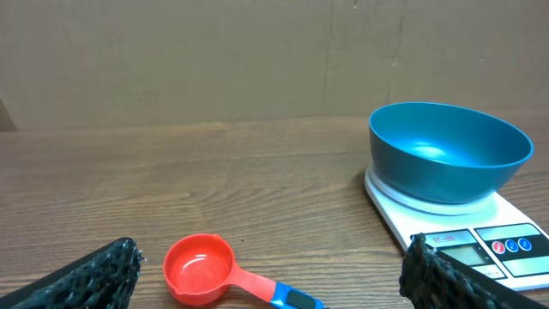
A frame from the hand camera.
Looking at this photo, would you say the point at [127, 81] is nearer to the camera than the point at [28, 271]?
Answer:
no
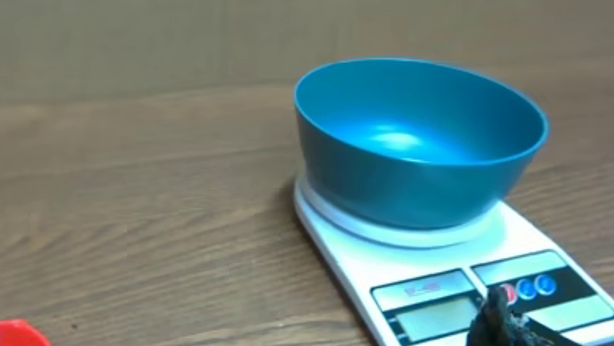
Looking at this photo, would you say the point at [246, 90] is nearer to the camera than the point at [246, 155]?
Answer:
no
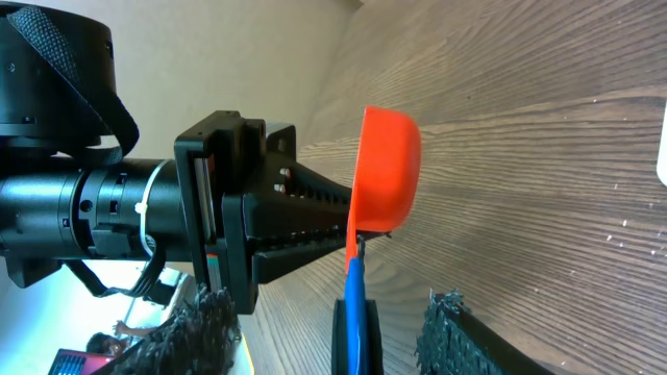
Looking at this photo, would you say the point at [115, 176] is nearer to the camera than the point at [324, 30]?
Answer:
yes
